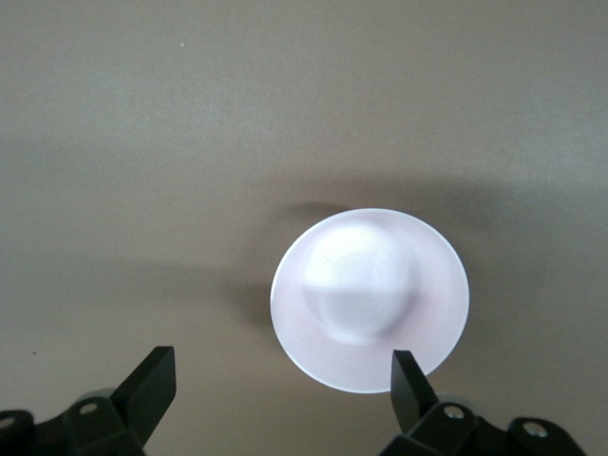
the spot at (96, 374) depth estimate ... 283mm
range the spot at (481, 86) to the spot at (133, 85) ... 228mm
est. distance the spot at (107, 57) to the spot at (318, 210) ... 171mm
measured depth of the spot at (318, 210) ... 256mm
